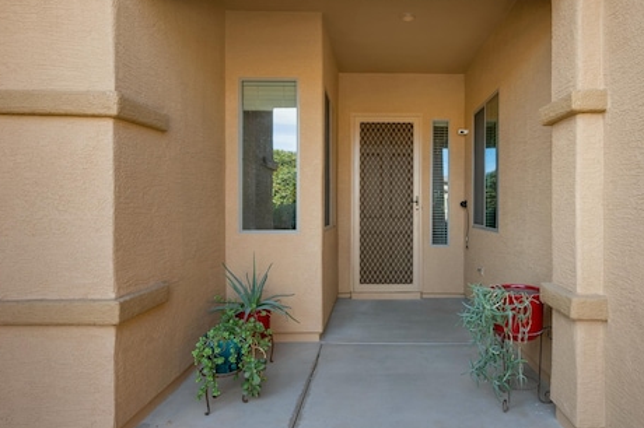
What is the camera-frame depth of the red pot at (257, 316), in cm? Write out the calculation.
Edge pixels: (235, 315), (271, 316)
True size parallel to the image plane ≈ 26.8 cm
Size in pixels = √((271 − 235)² + (316 − 315)²) = 36 px
Focal length ≈ 430 px
Depth = focal length × true size ÷ size in pixels = 430 × 26.8 ÷ 36 = 320.1 cm
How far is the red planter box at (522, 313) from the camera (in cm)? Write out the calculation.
Edge pixels: (519, 283), (519, 342)
True size parallel to the image plane ≈ 34.3 cm
Size in pixels = 342 − 283 = 59 px
Depth = focal length × true size ÷ size in pixels = 430 × 34.3 ÷ 59 = 250.0 cm
